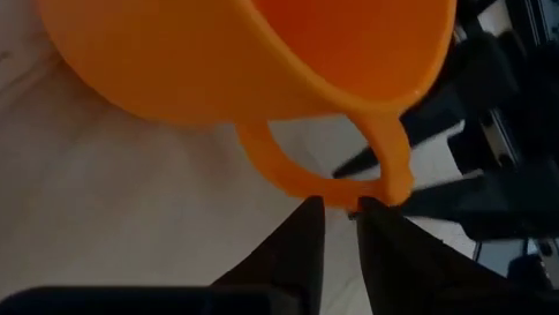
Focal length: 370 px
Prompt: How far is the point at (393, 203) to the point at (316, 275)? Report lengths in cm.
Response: 4.8cm.

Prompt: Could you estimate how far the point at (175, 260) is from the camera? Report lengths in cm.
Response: 14.4cm.

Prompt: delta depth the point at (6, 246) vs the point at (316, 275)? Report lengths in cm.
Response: 3.5cm.

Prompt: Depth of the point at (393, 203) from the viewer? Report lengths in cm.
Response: 11.3cm.

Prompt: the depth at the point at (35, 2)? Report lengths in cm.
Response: 11.3cm.

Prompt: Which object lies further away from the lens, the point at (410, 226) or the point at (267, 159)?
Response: The point at (267, 159).

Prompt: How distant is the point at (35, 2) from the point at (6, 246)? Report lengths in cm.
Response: 7.0cm.

